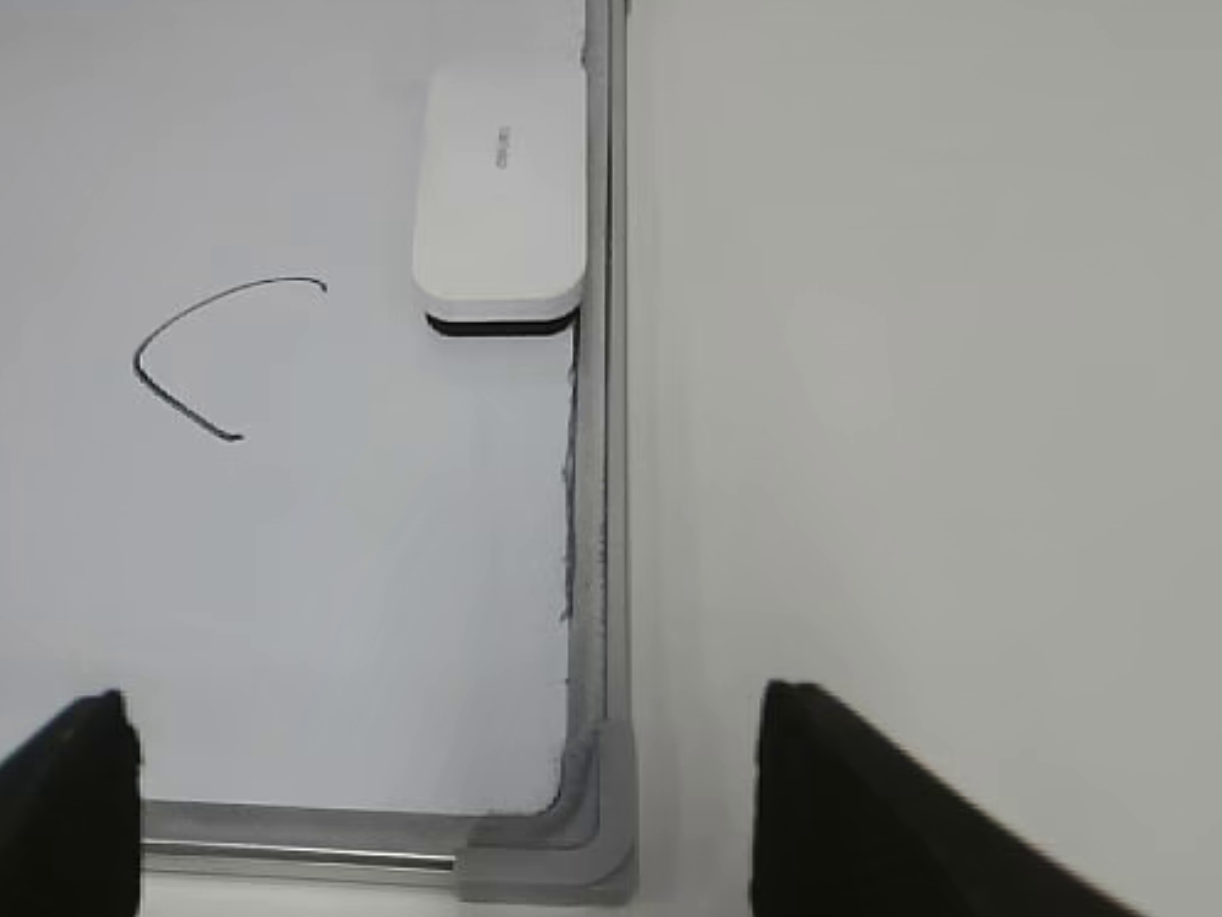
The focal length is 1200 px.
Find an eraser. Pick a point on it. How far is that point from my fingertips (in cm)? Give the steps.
Where the fingertips would meet: at (441, 768), depth: about 12.1 cm
Eraser: at (502, 197), depth: about 45.9 cm
Forward = object depth - fingertip depth = 45.9 - 12.1 = 33.8 cm
Right of the fingertips: about 2.0 cm
Down from the fingertips: about -14.6 cm
Distance = sqrt(forward^2 + right^2 + down^2) = sqrt(33.8^2 + 2.0^2 + (-14.6)^2) = 36.9 cm
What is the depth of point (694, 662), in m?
0.360
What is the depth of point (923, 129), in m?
0.483
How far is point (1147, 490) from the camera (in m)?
0.379
